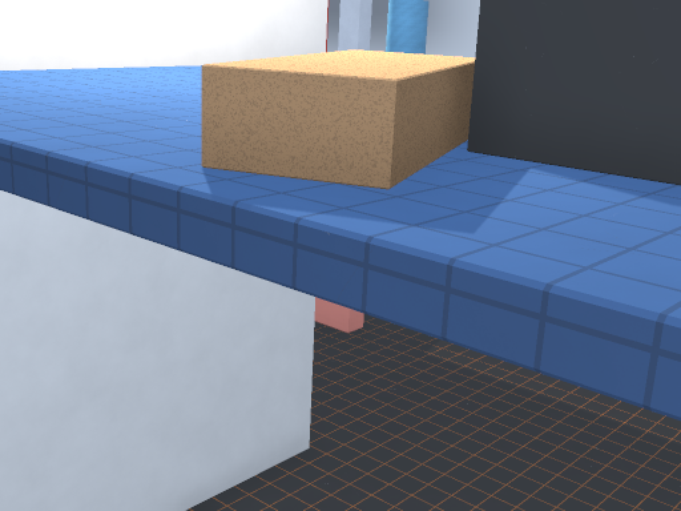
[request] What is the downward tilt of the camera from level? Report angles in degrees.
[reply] 16
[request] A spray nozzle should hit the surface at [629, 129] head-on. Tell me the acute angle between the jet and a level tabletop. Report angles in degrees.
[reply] 0
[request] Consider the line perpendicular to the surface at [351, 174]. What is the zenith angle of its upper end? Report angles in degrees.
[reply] 90
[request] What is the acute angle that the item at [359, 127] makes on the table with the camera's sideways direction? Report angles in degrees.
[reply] 70
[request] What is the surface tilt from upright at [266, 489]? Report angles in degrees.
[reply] 90
